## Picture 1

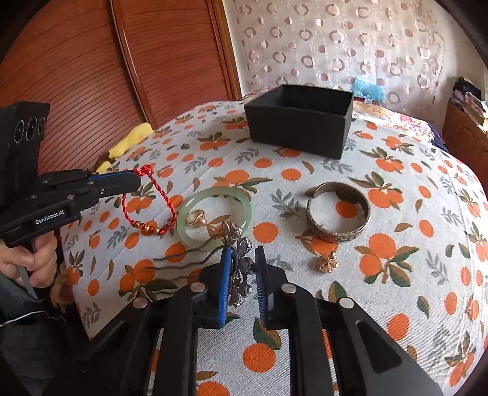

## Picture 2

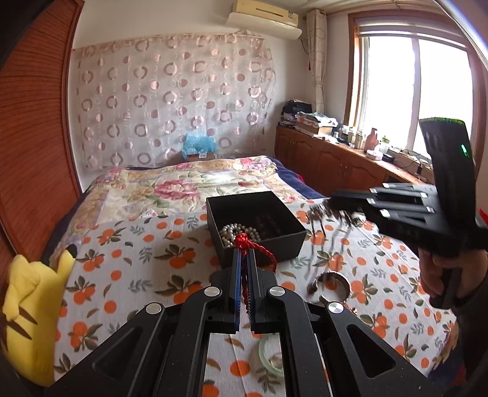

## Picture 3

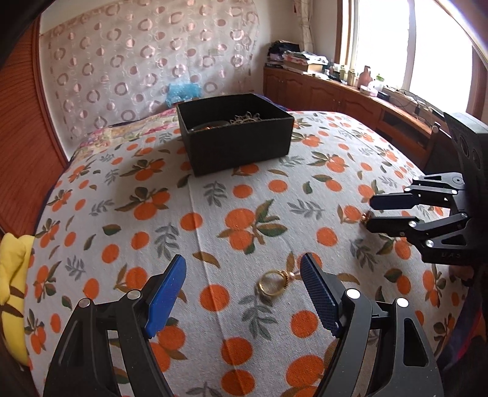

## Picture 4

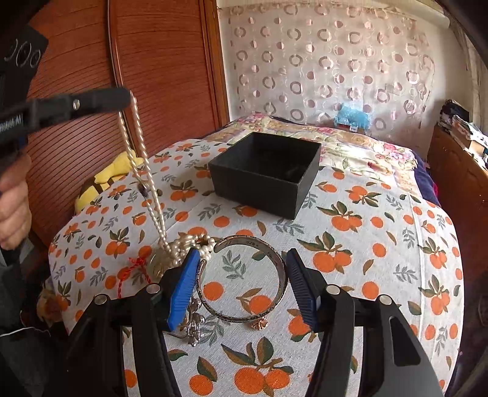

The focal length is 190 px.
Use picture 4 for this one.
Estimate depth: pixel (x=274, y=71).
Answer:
1656 millimeters
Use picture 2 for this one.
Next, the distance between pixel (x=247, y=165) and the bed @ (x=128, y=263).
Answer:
1276 millimeters
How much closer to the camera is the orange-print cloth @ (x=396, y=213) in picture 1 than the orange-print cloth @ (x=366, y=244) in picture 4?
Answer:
53 millimeters
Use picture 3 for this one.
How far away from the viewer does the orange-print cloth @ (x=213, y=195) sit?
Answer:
191 millimeters
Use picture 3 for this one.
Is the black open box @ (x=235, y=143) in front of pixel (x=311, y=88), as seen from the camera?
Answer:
yes
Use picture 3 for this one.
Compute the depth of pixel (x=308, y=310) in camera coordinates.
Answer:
115 millimeters
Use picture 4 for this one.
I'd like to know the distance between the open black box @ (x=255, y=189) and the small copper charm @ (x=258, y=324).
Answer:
153 millimeters
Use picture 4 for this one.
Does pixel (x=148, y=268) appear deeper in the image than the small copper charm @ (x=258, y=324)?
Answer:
yes
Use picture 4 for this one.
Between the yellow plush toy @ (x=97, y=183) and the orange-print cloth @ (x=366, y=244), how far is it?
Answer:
770 millimeters
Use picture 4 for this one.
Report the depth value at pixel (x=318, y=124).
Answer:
1832 millimeters
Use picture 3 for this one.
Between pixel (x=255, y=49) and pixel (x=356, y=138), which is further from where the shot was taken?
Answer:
pixel (x=255, y=49)
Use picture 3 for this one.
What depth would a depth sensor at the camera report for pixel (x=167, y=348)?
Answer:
94 millimeters
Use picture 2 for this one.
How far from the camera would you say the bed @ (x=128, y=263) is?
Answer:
251 millimeters
